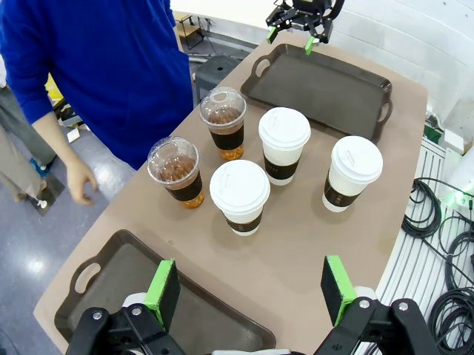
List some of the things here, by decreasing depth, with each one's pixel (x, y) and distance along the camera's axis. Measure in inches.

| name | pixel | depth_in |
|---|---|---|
| dark gray stool | [210, 73] | 61.5 |
| brown serving tray | [346, 97] | 27.1 |
| clear plastic cup | [223, 110] | 19.0 |
| clear plastic cup | [172, 162] | 17.8 |
| brown serving tray | [201, 323] | 17.6 |
| white paper coffee cup | [284, 132] | 17.2 |
| white paper coffee cup | [357, 162] | 15.6 |
| white paper coffee cup | [240, 188] | 15.4 |

